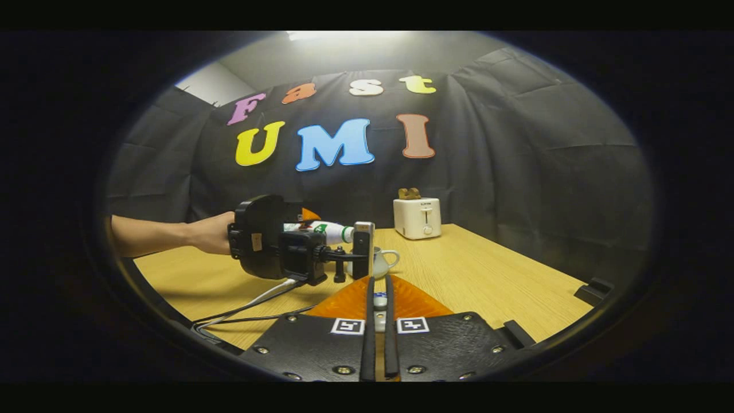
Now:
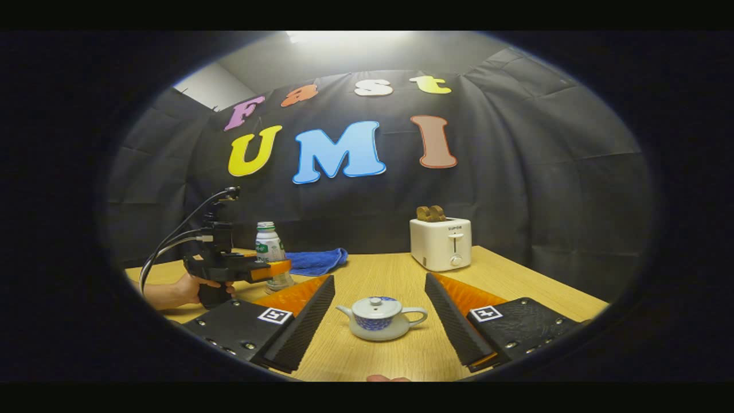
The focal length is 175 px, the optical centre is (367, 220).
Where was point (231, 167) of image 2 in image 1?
[238, 158]
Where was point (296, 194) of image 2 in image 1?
[298, 180]
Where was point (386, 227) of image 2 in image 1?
[374, 206]
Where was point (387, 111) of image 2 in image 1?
[377, 109]
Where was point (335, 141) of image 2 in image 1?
[332, 135]
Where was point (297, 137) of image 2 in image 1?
[299, 132]
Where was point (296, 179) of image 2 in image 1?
[298, 167]
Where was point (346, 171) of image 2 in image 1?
[342, 160]
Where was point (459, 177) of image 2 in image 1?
[436, 166]
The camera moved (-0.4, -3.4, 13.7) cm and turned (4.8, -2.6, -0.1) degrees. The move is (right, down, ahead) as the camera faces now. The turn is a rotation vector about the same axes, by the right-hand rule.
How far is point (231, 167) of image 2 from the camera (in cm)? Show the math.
In image 1: (238, 158)
Lens distortion: too large to triangulate
Depth ~ 62.0 cm
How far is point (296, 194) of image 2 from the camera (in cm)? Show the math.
In image 1: (298, 180)
Lens distortion: too large to triangulate
Depth ~ 61.2 cm
